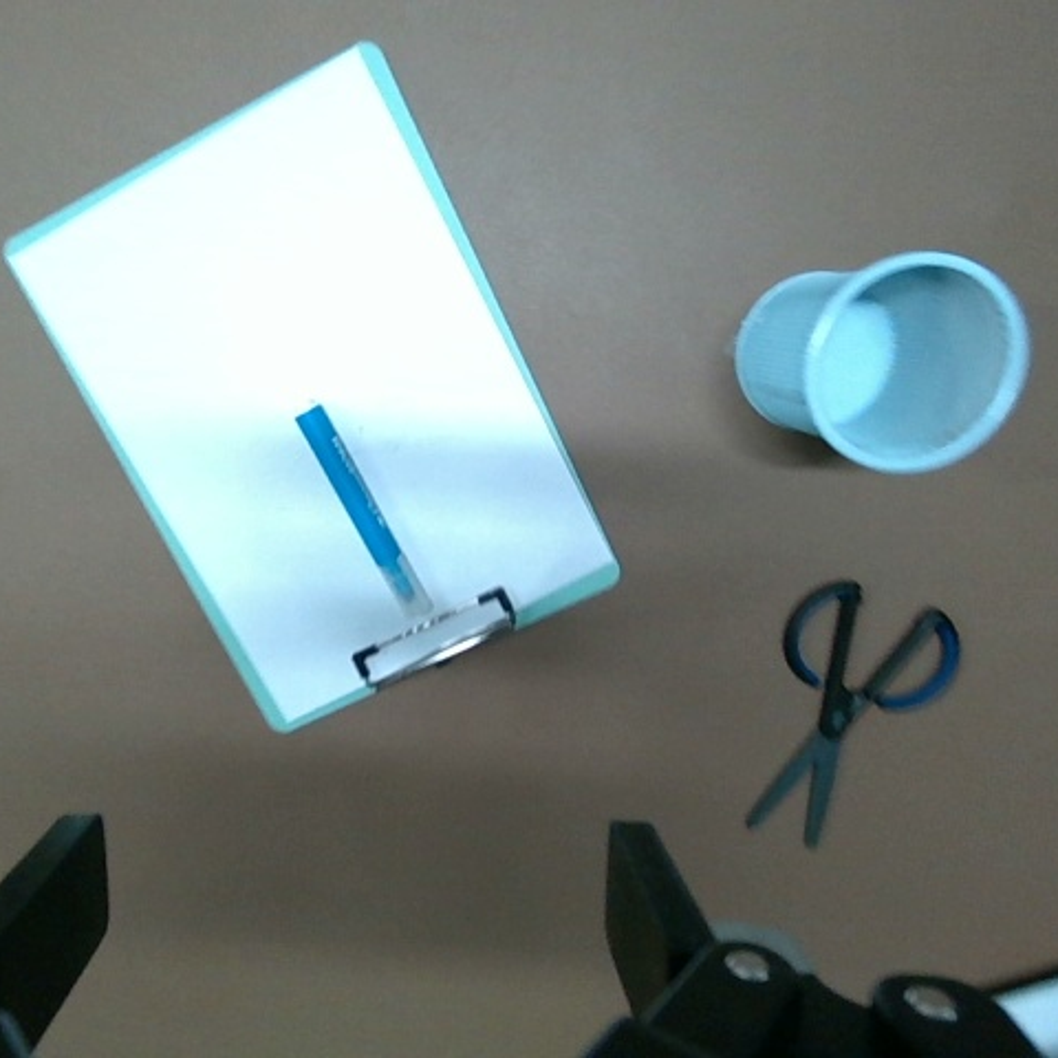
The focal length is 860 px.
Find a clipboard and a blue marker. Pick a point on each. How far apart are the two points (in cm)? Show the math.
Clipboard: at (281, 265), depth ≈ 44.5 cm
Blue marker: at (331, 452), depth ≈ 45.1 cm
Offset across the image ≈ 10.1 cm
Depth offset = 45.1 − 44.5 = 0.6 cm
Straight-line distance = √(offset across the image² + depth offset²) = √(10.1² + 0.6²) = 10.1 cm
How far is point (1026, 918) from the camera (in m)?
0.514
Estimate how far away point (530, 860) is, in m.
0.519
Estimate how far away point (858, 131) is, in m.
0.421
